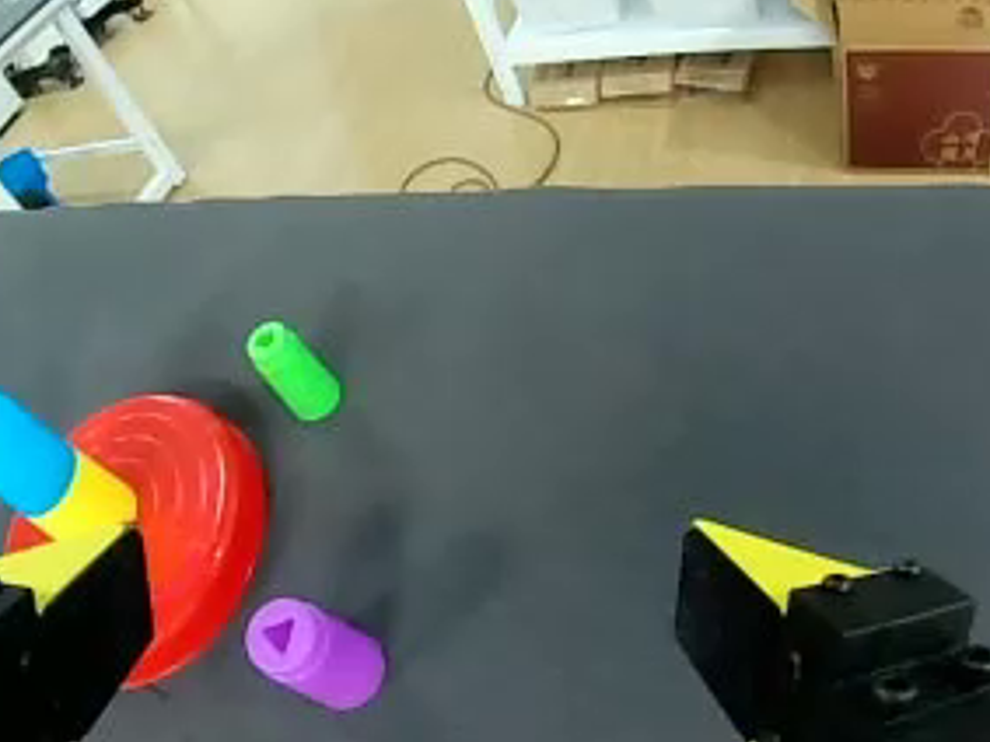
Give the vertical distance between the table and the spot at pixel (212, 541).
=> 25 millimetres
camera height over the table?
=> 285 millimetres
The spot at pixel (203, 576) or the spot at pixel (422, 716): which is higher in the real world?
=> the spot at pixel (203, 576)
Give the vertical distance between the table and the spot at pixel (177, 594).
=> 25 millimetres
